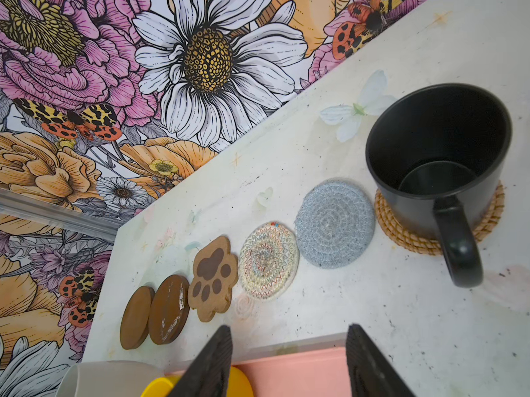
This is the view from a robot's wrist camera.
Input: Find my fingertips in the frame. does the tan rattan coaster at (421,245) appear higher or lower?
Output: Higher
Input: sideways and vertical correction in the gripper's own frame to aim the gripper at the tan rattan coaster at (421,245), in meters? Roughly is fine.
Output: Right by 0.13 meters; down by 0.04 meters
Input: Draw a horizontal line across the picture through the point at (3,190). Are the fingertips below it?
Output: Yes
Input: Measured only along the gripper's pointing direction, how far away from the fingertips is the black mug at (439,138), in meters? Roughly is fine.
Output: 0.14 meters
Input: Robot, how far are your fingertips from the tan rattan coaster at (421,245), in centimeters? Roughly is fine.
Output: 18 centimeters
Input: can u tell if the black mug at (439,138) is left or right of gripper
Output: Right
